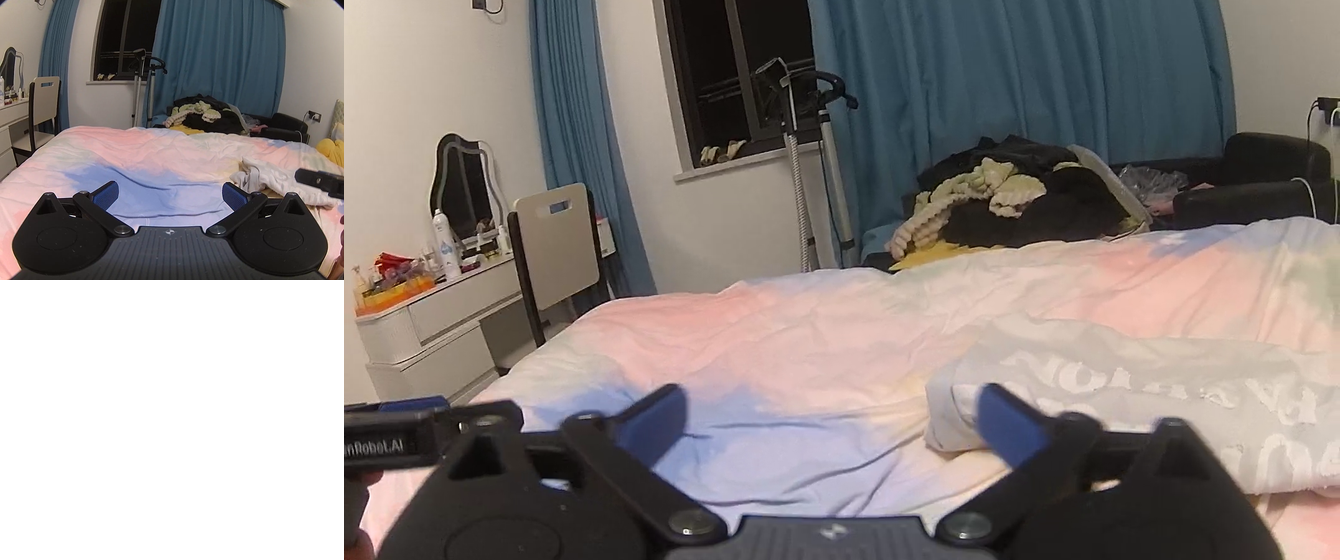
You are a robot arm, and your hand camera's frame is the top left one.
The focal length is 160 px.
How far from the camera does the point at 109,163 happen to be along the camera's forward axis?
44.1cm

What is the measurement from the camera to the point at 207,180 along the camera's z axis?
0.41 m

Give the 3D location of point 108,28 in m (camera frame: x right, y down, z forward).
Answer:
(-0.724, -1.366, 1.449)

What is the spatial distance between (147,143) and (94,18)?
176.9cm

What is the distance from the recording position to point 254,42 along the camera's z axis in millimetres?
1438

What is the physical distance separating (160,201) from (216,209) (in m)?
0.12

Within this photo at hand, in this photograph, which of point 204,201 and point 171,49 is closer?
point 204,201

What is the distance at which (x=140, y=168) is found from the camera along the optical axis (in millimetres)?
445

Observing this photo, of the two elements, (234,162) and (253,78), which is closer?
(234,162)

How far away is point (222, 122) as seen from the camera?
128.7 centimetres

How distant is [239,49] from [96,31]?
1.66 metres

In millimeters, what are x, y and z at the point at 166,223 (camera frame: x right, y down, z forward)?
(-7, 142, 267)

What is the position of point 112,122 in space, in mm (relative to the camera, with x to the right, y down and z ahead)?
(-636, -244, 1723)

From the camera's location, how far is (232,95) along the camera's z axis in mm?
1690

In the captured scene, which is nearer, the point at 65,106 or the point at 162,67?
the point at 162,67

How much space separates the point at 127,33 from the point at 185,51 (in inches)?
28.22

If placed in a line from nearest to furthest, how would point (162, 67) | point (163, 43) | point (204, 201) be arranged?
point (204, 201), point (162, 67), point (163, 43)

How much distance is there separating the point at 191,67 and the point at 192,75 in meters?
0.09

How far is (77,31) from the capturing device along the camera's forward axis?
1.29 meters

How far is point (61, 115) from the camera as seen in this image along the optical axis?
1543 millimetres

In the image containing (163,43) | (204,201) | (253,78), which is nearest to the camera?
(204,201)

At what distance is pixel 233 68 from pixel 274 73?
2.030ft

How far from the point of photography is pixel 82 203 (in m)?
0.08
